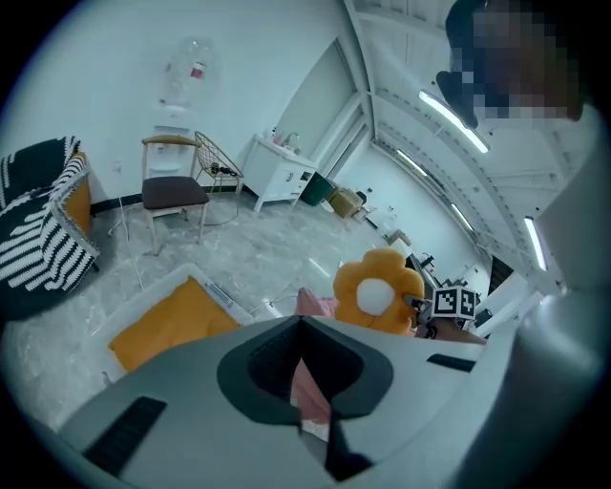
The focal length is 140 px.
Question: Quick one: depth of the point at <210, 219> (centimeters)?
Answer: 126 cm.

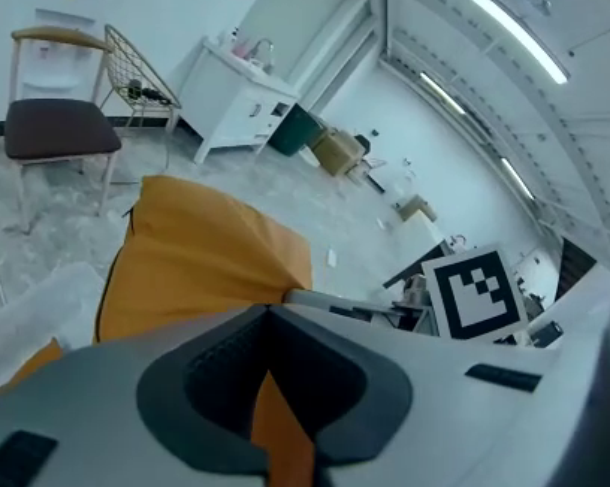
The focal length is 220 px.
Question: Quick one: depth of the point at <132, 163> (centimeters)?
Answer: 107 cm.

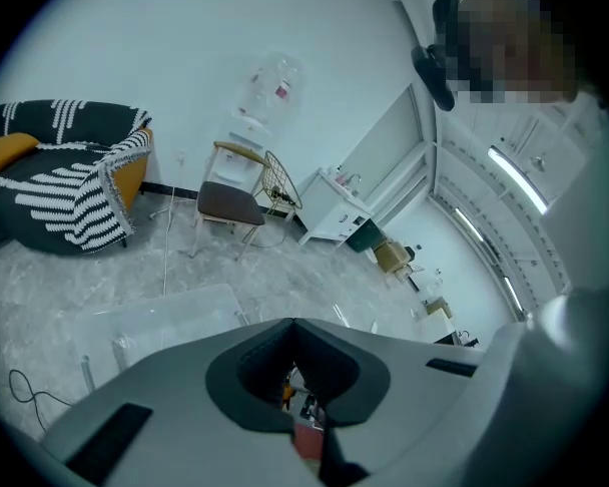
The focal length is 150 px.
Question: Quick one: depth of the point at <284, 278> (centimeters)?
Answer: 130 cm.

